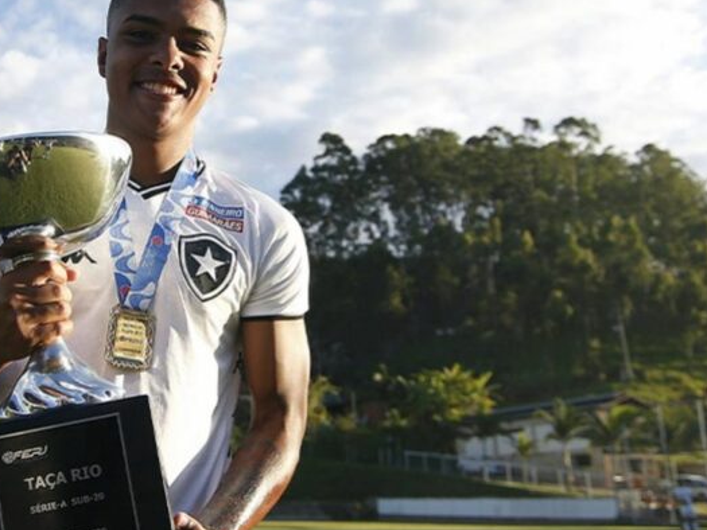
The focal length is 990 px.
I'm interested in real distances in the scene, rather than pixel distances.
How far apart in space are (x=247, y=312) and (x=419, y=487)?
41.2 metres

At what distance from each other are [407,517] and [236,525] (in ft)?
122

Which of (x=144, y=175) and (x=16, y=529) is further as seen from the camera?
(x=144, y=175)

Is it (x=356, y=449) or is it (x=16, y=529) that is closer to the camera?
(x=16, y=529)

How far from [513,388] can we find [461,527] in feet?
146

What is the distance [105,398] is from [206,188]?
72 centimetres

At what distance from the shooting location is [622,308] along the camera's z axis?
255 feet

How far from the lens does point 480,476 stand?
4293 cm

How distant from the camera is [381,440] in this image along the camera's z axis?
164 feet

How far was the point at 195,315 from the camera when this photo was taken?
91.0 inches

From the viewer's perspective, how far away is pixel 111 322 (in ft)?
7.30

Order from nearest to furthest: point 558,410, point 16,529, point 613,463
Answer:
point 16,529 → point 613,463 → point 558,410

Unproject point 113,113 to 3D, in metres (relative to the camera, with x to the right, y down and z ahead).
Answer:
(-0.60, -0.38, 2.47)

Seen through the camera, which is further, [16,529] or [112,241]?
[112,241]

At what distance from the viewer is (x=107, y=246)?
2.28 meters

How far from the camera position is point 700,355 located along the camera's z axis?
75.5m

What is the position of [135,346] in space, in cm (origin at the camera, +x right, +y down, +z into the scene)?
(-49, 18, 222)

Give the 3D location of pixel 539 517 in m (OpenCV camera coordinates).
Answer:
(6.57, 8.93, 34.96)

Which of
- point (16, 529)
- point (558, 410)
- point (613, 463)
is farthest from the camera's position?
point (558, 410)

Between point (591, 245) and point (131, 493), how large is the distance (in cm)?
8026

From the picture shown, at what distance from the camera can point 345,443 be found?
4952 cm

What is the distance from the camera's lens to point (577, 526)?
31116mm

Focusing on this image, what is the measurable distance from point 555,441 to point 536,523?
16985 mm
